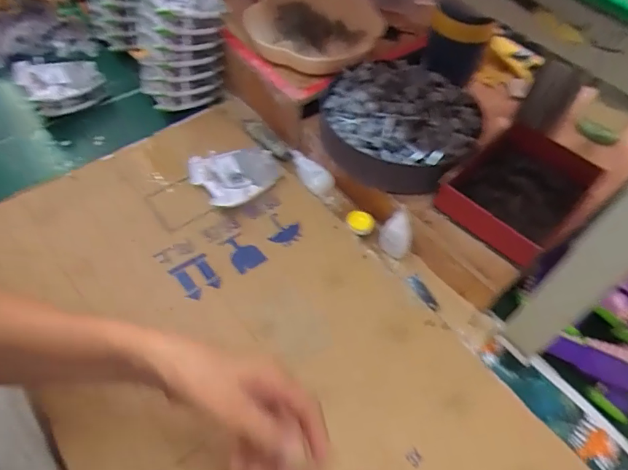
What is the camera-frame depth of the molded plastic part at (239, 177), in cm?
67.2
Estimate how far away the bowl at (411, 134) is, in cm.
62.9
